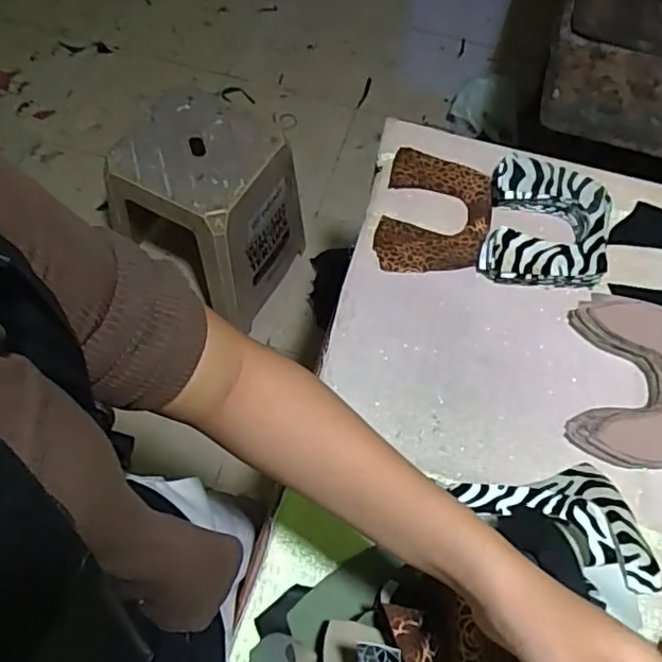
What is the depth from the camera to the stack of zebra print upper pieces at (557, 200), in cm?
71.3
